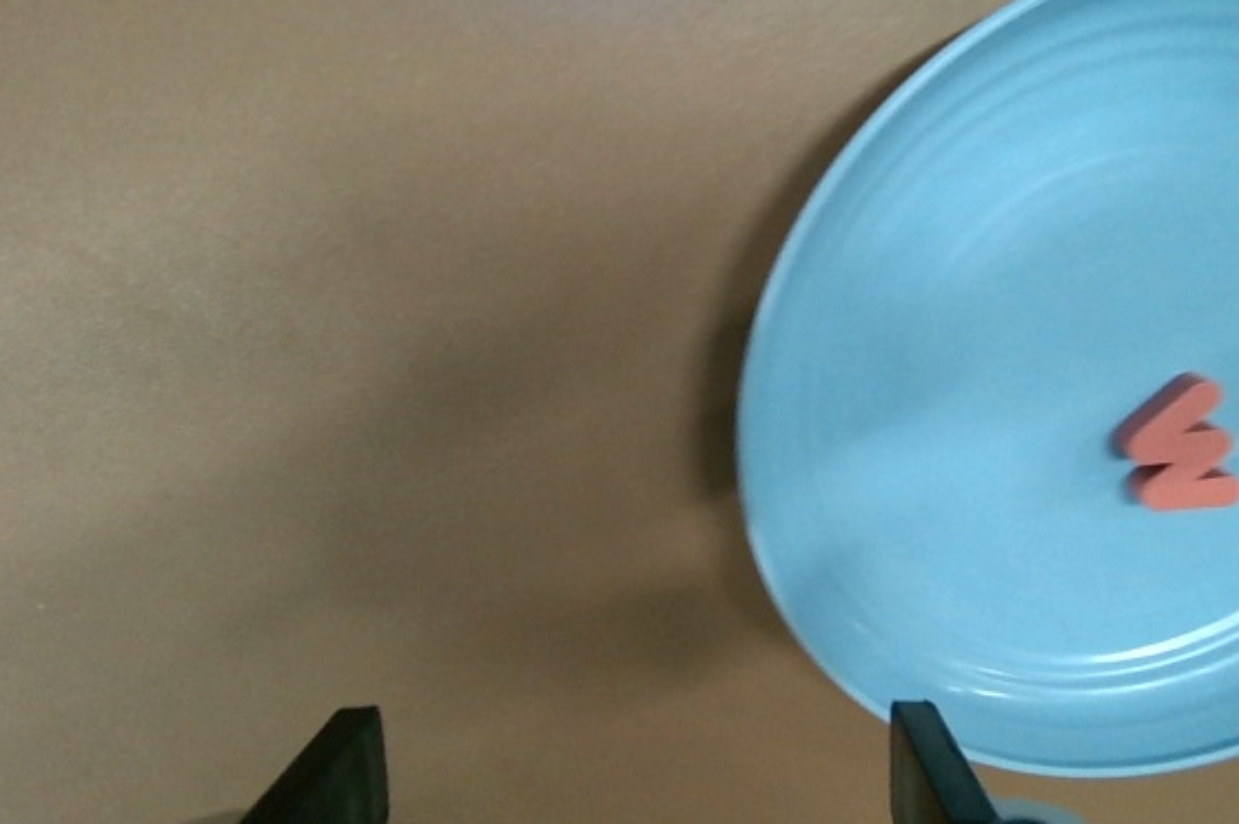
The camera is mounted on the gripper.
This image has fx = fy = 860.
From the image, the width of the red-pink letter is estimated at 0.025 m.
The distance from the blue plate located at x=1091, y=344 to the red-pink letter located at x=1180, y=446 is 0.033 m.
The blue plate has a depth from the camera of 0.203 m.
